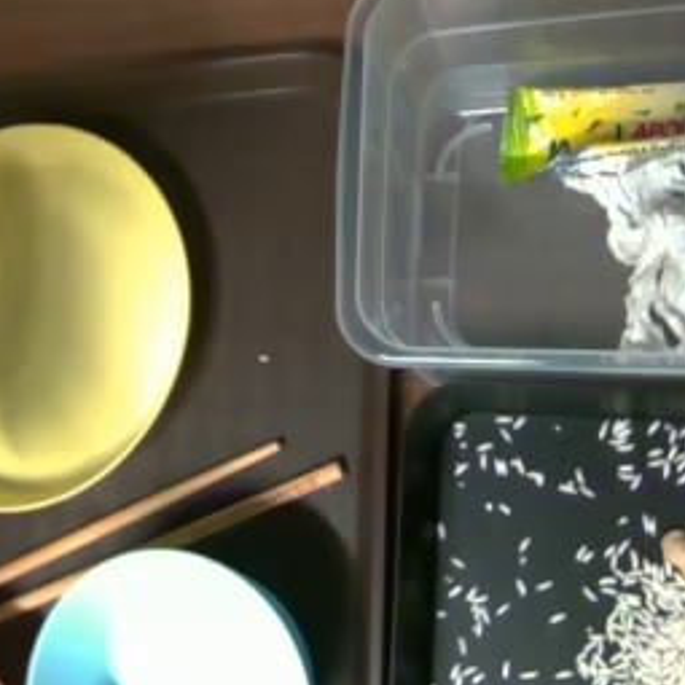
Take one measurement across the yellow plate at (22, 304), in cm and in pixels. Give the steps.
Real size ≈ 18.4 cm
Edges: (21, 127), (21, 509)
Size in pixels = 509 − 127 = 382 px
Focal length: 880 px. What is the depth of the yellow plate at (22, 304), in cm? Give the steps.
Distance from the camera = focal length × real size / size in pixels = 880 × 18.4 / 382 = 42.4 cm
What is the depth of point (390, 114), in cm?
30.7
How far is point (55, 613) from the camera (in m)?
0.350
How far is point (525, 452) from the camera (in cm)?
34.9
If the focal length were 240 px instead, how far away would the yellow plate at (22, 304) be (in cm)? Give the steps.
Distance from the camera = focal length × real size / size in pixels = 240 × 18.4 / 382 = 11.6 cm
